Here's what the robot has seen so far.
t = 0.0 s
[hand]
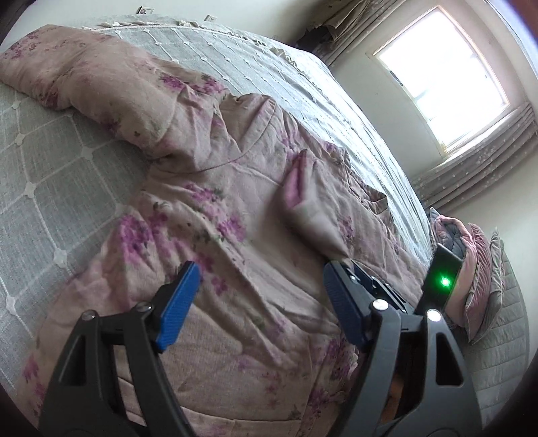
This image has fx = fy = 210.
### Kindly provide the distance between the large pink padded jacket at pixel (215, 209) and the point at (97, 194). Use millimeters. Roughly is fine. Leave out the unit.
111

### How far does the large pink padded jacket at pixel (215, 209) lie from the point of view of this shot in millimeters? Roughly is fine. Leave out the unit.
170

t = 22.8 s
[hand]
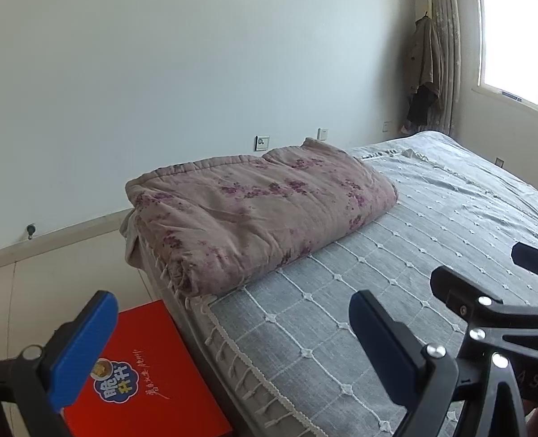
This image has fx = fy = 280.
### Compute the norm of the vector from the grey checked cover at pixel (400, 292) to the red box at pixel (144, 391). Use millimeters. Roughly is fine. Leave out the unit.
454

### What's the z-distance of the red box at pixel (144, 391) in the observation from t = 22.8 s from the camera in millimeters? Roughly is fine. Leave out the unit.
354

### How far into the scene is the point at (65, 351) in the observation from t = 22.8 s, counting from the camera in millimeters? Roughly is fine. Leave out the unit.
62

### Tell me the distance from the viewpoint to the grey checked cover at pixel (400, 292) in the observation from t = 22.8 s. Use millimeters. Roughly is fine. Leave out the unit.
420

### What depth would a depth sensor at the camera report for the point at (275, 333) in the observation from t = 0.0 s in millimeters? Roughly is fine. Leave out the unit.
150

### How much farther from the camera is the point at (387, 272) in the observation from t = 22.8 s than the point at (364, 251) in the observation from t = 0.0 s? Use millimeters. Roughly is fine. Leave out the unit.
165

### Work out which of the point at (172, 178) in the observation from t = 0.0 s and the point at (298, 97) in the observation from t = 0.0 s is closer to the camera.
point at (172, 178) in the observation from t = 0.0 s

